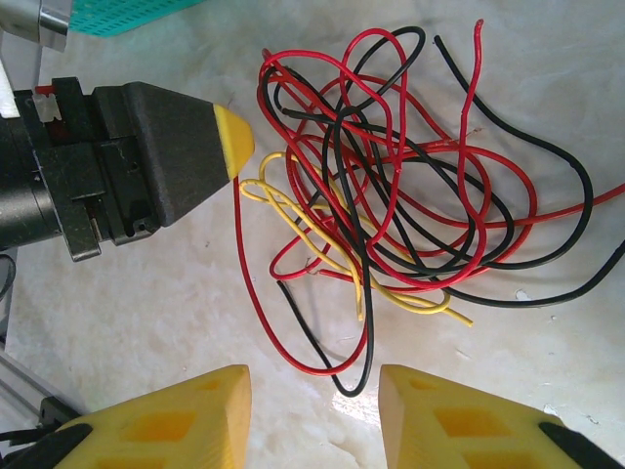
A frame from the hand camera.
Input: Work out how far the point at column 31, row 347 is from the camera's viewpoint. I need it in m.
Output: 0.486 m.
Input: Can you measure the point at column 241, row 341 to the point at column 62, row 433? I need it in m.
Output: 0.234 m.
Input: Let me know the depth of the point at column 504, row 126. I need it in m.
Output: 0.197 m.
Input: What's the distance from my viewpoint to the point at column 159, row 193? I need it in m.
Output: 0.160 m.
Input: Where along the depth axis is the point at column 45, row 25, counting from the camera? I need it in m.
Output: 0.151 m.
